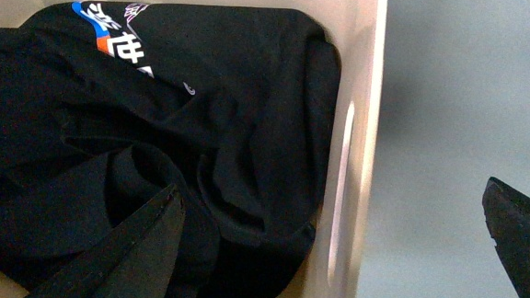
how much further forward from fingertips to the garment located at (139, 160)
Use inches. In the gripper's forward direction, the gap from the tips to the garment located at (139, 160) measures 5.5 inches.
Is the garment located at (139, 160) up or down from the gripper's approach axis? In the gripper's frame, the vertical direction toward the garment located at (139, 160) is down.
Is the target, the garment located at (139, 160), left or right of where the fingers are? Compared with the jaws, the garment located at (139, 160) is off to the left.
